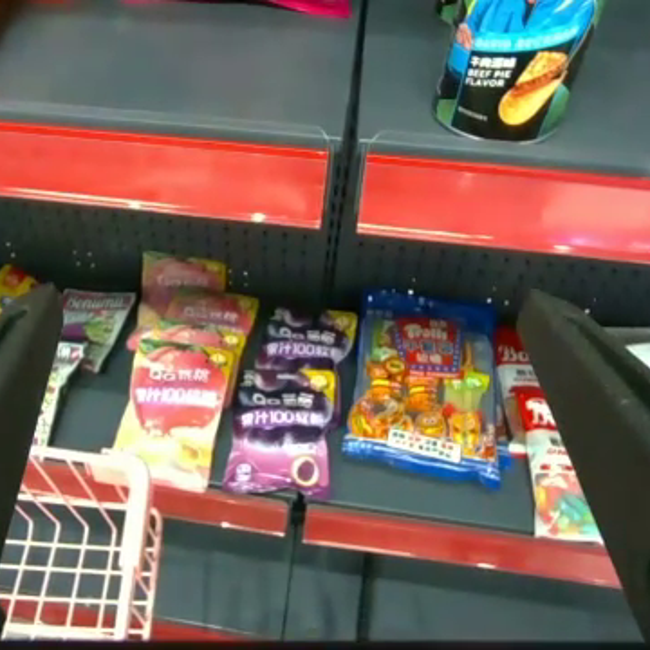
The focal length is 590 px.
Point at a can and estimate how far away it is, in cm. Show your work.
Location: (522, 38)
Edges: (452, 48), (575, 77)
Span in the image = √((575 - 452)² + (77 - 48)²) = 126 px
True span ≈ 5.8 cm
Depth = focal length · true span / span in the image = 590 · 5.8 / 126 = 27.2 cm
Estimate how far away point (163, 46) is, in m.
0.373
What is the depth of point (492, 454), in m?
0.608
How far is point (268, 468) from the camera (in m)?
0.614
